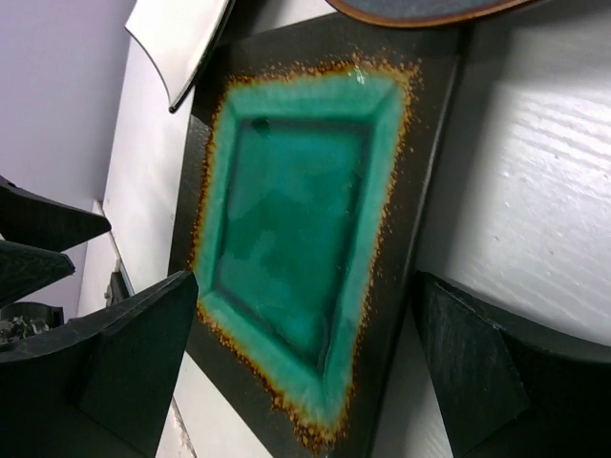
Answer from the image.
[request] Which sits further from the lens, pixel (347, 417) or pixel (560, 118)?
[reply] pixel (347, 417)
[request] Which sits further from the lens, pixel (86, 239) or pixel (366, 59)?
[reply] pixel (86, 239)
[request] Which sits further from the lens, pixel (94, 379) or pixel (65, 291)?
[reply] pixel (65, 291)
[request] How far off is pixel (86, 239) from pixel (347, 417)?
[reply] My estimate is 10.4 in.
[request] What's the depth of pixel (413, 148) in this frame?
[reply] Maybe 5.2 in.
